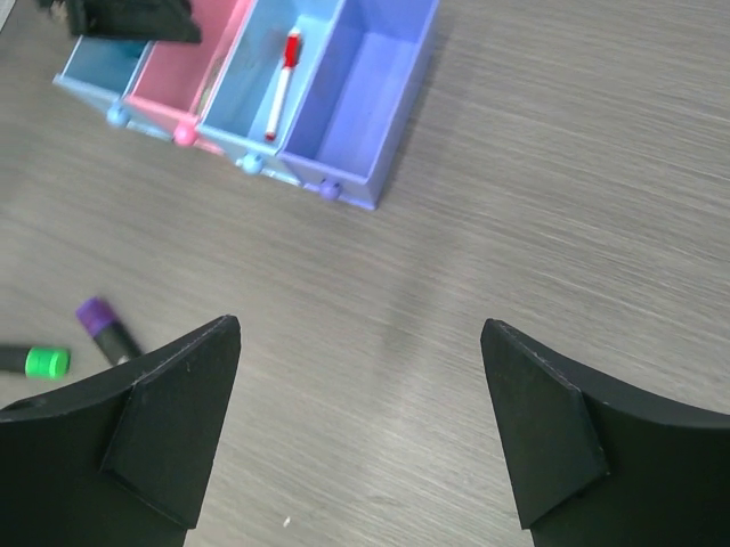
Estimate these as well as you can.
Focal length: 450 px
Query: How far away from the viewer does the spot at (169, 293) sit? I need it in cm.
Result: That's 42.4 centimetres.
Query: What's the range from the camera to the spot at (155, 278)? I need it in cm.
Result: Its depth is about 42.8 centimetres.
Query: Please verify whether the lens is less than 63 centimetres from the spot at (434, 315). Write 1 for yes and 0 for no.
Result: 1
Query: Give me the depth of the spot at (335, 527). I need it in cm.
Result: I'd estimate 37.2 centimetres.
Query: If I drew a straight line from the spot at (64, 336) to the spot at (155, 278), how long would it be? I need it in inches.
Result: Around 4.3 inches.
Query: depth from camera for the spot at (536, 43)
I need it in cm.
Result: Maybe 40.5 centimetres.
